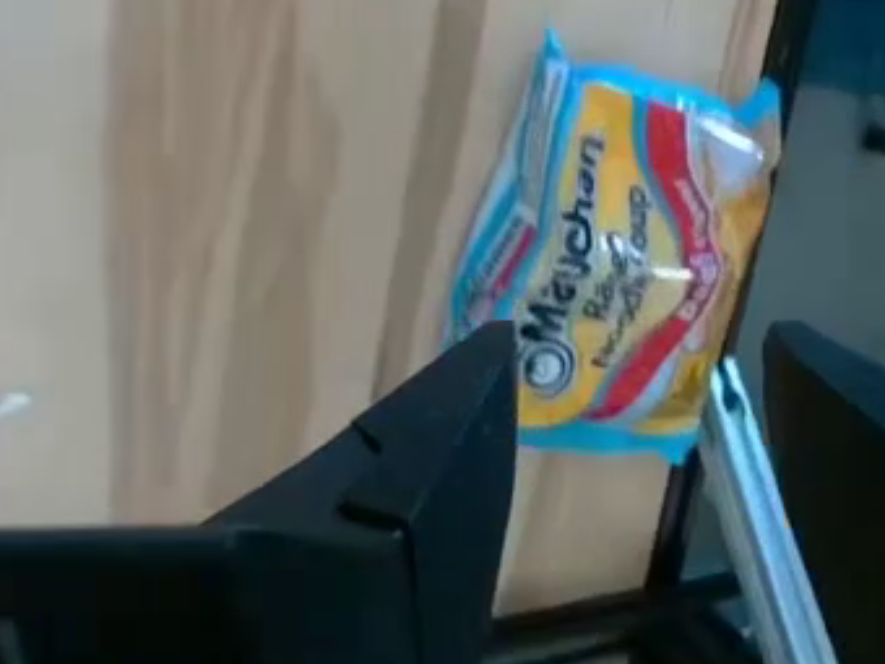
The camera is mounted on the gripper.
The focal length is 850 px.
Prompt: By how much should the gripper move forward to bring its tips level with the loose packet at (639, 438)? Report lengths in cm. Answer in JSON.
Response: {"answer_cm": 17.1}

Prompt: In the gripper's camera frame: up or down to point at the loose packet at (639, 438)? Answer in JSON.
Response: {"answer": "down"}

